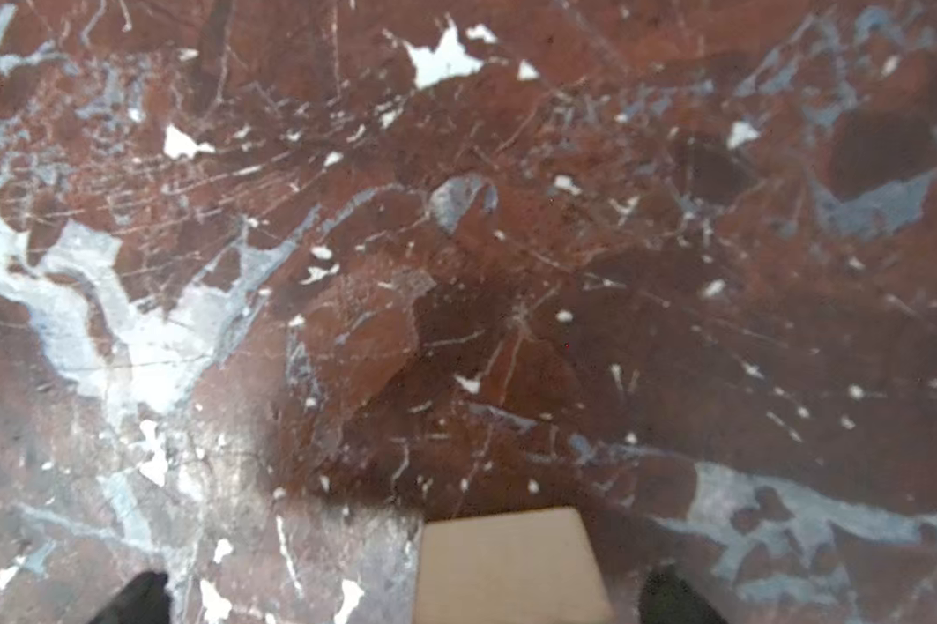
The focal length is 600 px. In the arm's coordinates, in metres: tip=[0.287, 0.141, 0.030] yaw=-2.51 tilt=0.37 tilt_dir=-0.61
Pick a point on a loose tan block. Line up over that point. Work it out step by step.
Loose tan block: at (509, 583)
Spot straight below the gripper: (405, 522)
Error right in the image ≈ 0.018 m
Error up in the image ≈ 0.001 m
Image right, in the arm's axes = (cos(yaw), sin(yaw)) = (cos(-2.51), sin(-2.51)) = (-0.807, -0.590)
Image up, in the arm's axes = (-sin(yaw), cos(yaw)) = (0.590, -0.807)
Move = error right × image right + error up × image up = 0.018 × (-0.807, -0.590) + 0.001 × (0.590, -0.807) = (-0.014, -0.011) m
Target = tip + move = (0.287, 0.141) + (-0.014, -0.011) = (0.273, 0.130) m
Distance to move = √((-0.014)² + (-0.011)²) = 0.018 m
Lined up before moving (within 0.02 m)? 0.018 < 0.02, so yes
